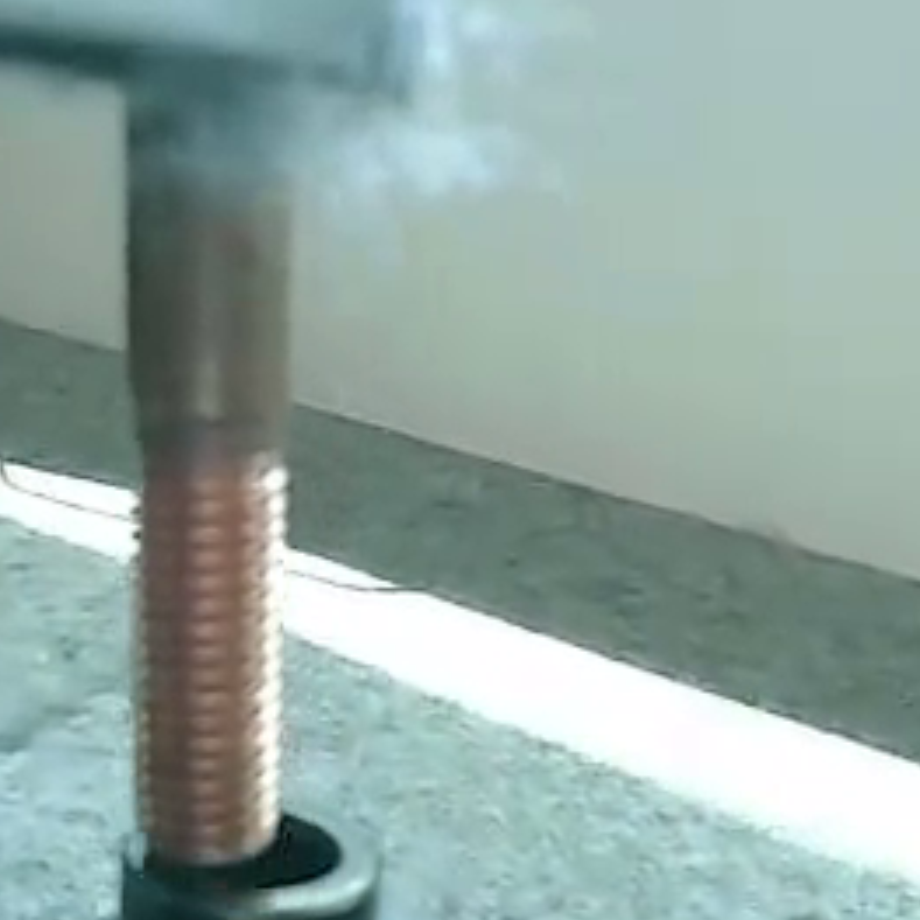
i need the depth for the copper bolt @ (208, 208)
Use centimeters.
Somewhere near 8.9 cm.
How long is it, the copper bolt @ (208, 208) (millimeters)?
My estimate is 47 mm.
